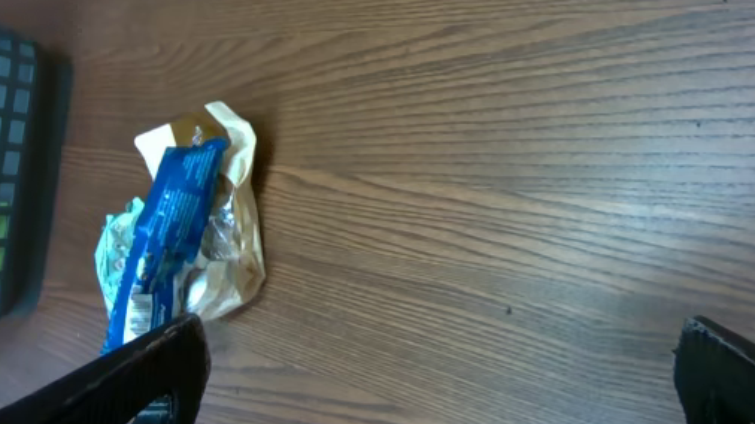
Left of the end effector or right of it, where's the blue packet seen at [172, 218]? left
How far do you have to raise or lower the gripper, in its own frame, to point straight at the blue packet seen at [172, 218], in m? down: 0.124
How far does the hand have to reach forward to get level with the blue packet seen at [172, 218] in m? 0.250
